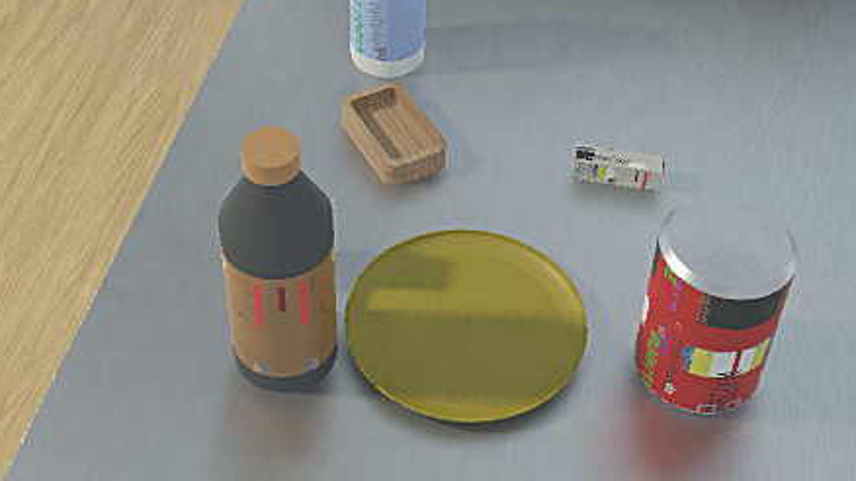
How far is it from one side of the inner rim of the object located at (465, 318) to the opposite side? 144 mm.
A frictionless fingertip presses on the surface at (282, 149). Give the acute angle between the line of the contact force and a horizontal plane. 89 degrees.
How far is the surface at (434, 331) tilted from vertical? 90 degrees.
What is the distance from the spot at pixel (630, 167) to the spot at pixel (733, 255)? 184 mm.
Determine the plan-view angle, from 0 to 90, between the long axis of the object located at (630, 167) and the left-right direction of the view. 11 degrees.
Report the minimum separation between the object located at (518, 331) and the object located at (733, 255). 29 mm.
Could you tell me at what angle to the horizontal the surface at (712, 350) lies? 90 degrees.
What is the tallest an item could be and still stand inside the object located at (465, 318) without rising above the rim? 8 mm.
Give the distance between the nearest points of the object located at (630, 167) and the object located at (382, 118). 87 mm.
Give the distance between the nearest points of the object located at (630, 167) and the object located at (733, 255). 106 mm.
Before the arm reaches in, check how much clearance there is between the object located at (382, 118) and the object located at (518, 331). 56 mm.
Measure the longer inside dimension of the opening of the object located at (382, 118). 67 mm.
